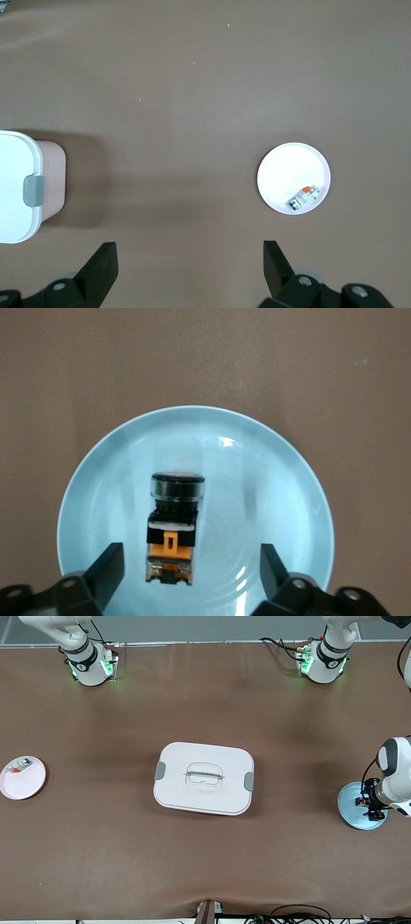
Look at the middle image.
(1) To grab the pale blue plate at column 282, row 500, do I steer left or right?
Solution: Right
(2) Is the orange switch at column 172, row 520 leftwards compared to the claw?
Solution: Yes
